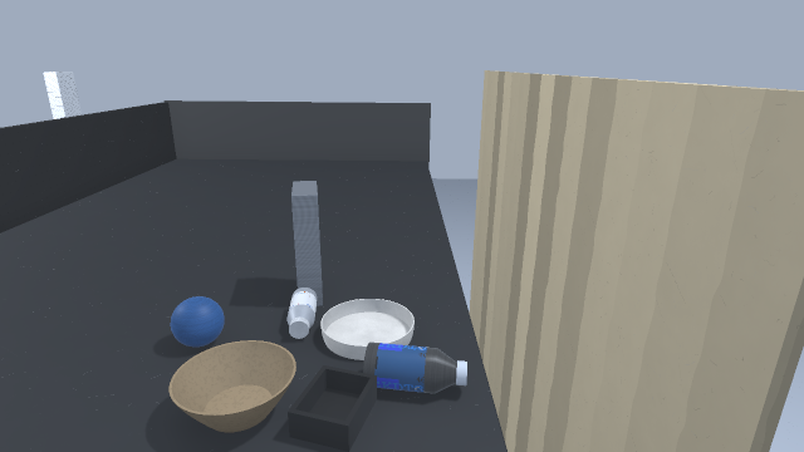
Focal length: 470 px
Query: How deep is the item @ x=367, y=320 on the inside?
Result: 2.3 centimeters
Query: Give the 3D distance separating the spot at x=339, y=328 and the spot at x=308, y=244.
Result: 14.8 centimeters
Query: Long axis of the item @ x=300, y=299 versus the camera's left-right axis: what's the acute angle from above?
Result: 84°
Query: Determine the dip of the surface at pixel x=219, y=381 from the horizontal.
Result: 55°
